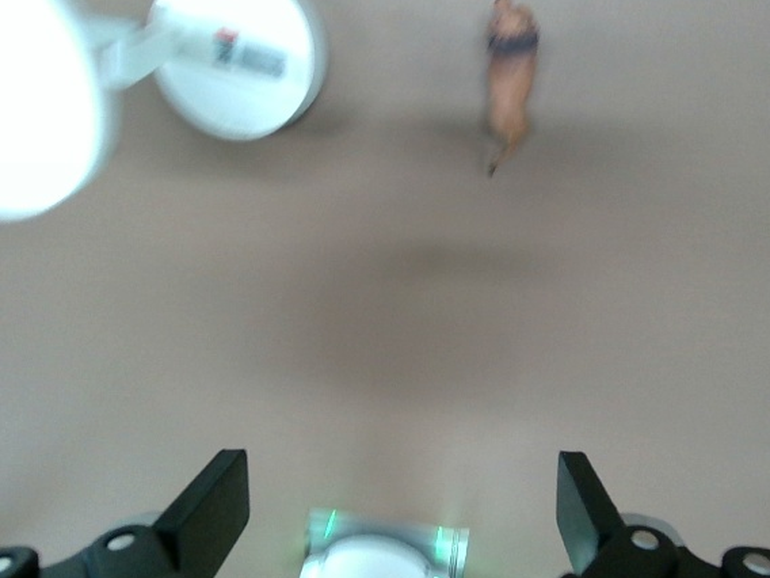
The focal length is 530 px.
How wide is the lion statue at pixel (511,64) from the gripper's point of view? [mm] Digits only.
31
